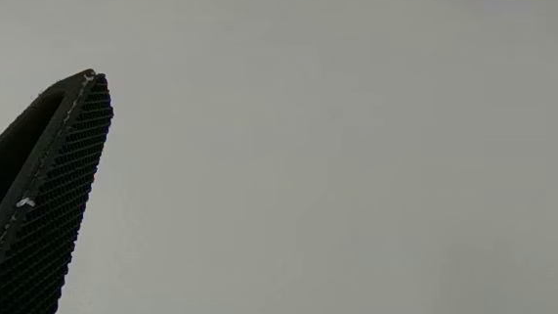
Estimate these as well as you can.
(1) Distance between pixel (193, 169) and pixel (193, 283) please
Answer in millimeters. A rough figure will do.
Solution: That's roughly 68 mm.
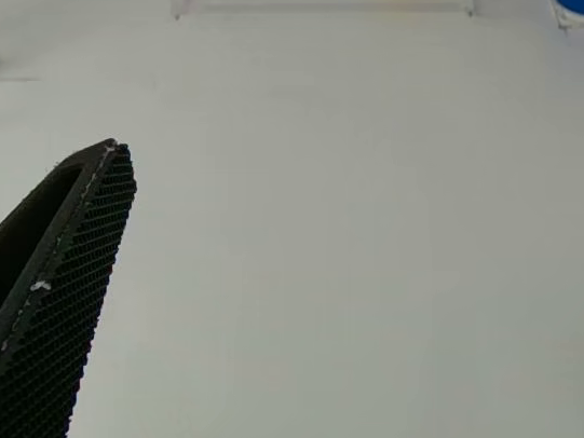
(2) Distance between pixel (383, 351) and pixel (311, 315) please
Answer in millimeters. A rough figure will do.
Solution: That's roughly 40 mm.
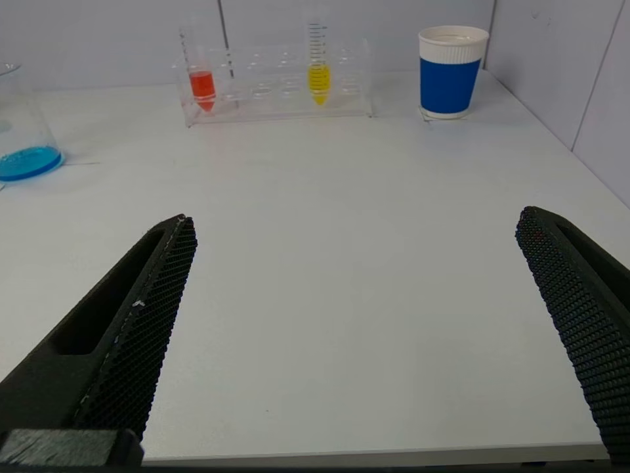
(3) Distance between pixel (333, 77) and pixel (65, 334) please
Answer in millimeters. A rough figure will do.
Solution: That's roughly 505 mm.
